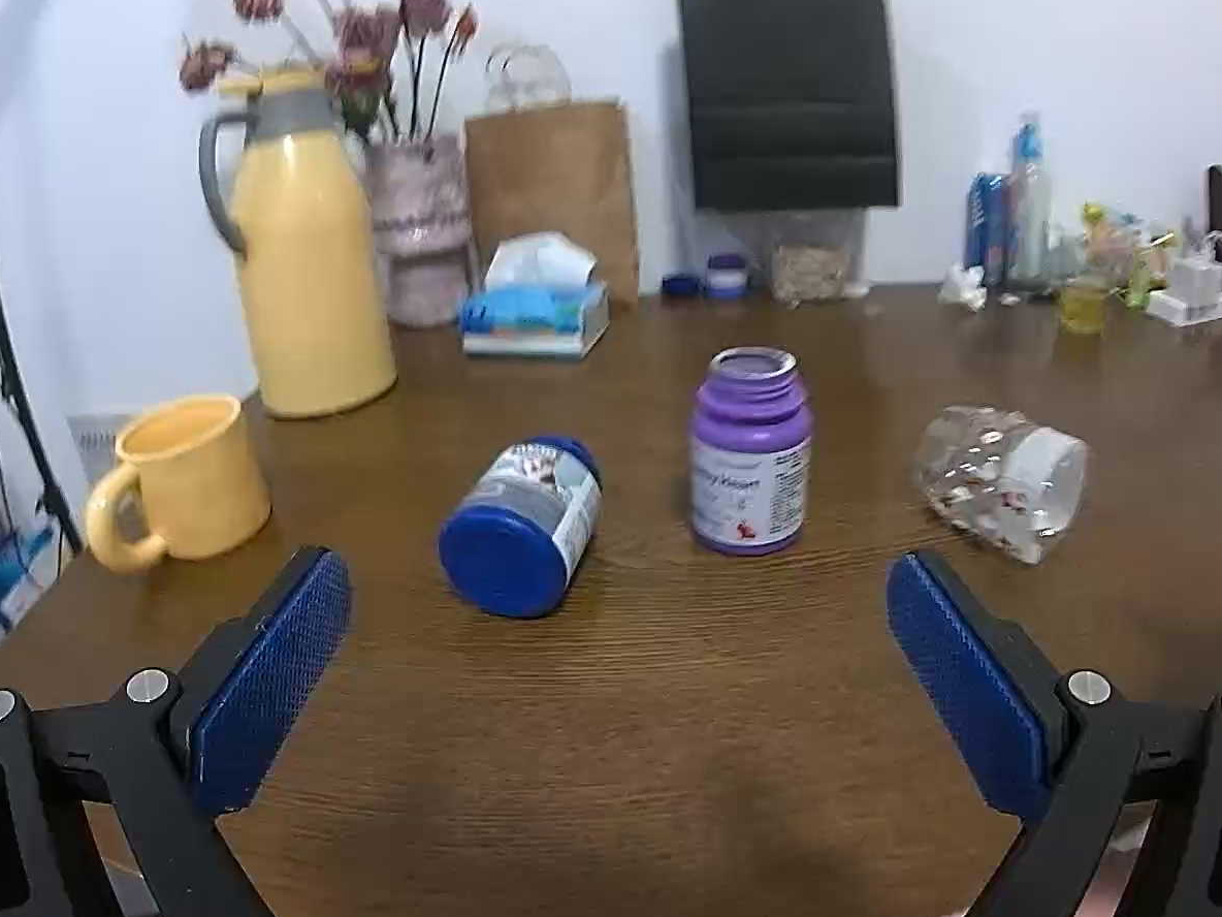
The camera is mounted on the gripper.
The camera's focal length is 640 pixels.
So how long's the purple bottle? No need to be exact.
109 mm

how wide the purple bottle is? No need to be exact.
60 mm

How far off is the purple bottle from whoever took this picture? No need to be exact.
303 mm

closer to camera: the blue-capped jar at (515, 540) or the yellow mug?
the blue-capped jar

